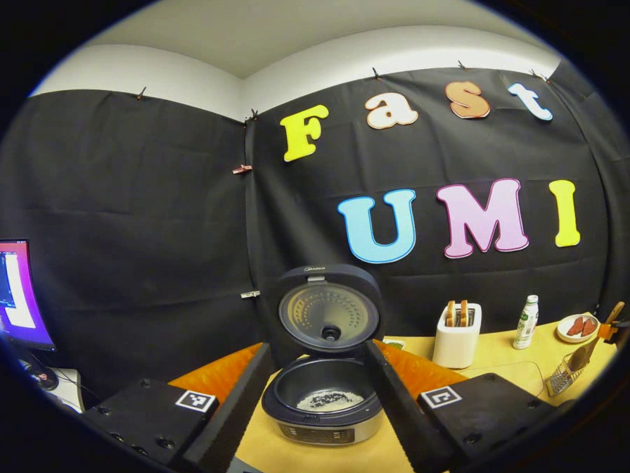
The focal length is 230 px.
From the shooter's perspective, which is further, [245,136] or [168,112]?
[245,136]

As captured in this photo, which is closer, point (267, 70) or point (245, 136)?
point (245, 136)

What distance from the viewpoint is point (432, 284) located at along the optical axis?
2.547 ft

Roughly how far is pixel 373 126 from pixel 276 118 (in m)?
0.61

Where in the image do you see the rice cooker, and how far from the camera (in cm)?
(323, 406), 37.9 cm

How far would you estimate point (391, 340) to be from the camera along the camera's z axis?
79.9 cm

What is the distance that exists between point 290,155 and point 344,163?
1.049ft

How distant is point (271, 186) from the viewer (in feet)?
3.84

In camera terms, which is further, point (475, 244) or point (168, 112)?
point (168, 112)

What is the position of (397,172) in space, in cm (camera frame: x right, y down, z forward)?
(33.8, -30.0, 84.6)

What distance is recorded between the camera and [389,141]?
0.86 m

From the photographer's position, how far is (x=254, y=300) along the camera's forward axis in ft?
3.65

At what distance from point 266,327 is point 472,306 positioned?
3.259 feet

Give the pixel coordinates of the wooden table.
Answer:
(356,462)

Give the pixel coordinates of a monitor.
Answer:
(8, 293)

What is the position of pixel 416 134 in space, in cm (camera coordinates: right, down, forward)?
(42.9, -48.9, 79.3)

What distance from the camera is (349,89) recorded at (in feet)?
3.08

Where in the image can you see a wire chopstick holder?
[560,378]

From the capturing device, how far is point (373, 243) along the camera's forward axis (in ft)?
2.97

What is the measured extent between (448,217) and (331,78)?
3.717ft

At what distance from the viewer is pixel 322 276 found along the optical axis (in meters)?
0.40
